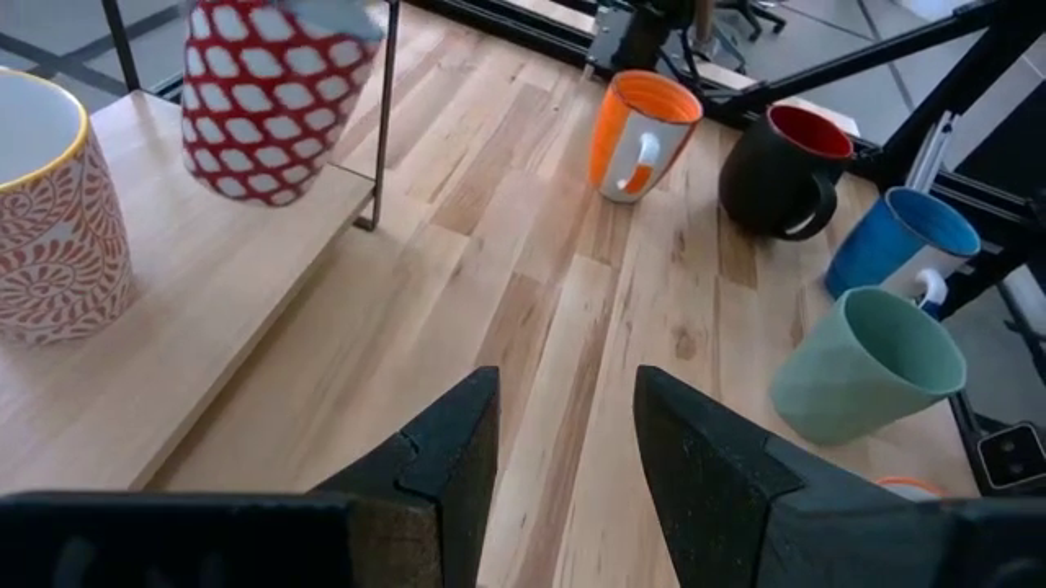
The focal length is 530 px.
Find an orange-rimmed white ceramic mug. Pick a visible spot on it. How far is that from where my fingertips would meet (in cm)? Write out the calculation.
Where the fingertips would meet: at (575, 390), depth ~ 11.0 cm
Orange-rimmed white ceramic mug: at (638, 162), depth ~ 45.2 cm
Forward = object depth - fingertip depth = 45.2 - 11.0 = 34.2 cm
Right of the fingertips ~ 8.5 cm
Down from the fingertips ~ -13.5 cm
Distance = sqrt(forward**2 + right**2 + down**2) = sqrt(34.2**2 + 8.5**2 + (-13.5)**2) = 37.7 cm
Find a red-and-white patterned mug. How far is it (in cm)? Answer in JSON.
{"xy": [62, 236], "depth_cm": 21.9}
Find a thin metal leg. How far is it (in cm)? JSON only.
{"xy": [371, 222], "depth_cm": 42.1}
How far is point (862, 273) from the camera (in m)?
0.483
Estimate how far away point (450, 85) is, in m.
0.594
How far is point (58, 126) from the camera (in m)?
0.230
